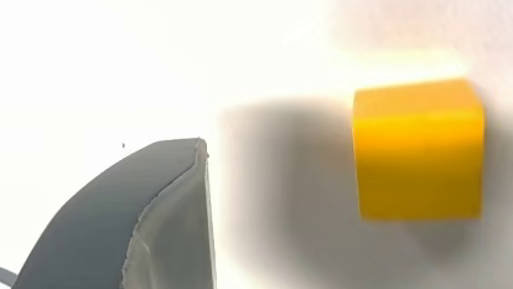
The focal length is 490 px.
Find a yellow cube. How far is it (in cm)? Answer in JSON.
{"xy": [418, 149], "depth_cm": 16.1}
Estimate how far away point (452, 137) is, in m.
0.16
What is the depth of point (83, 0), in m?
0.21
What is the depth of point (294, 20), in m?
0.19
